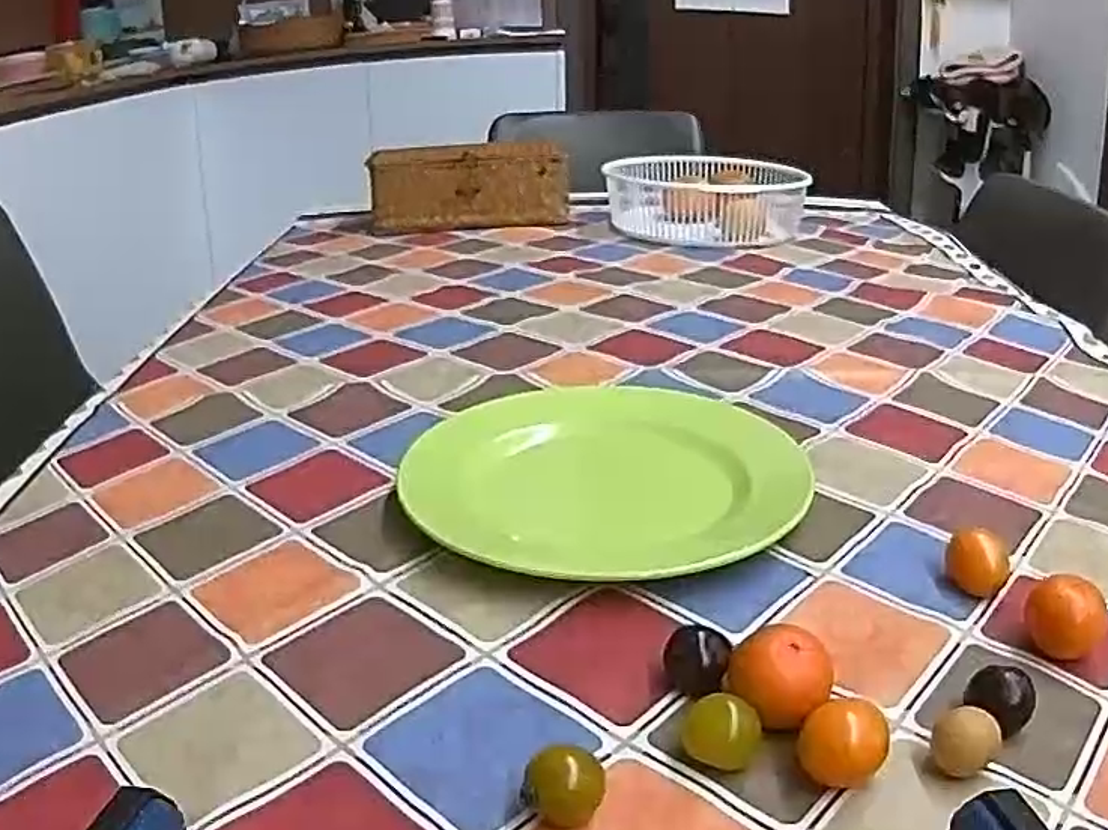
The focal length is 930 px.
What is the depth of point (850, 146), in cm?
248.5
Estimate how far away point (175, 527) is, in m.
0.486
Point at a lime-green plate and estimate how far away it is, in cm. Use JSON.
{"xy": [590, 484], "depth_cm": 50.7}
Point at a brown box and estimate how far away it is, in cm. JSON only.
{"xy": [465, 187], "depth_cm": 110.6}
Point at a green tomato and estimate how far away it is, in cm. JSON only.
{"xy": [723, 730], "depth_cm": 31.7}
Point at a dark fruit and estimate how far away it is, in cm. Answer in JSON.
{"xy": [999, 689], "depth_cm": 32.8}
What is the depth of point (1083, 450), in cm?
55.7
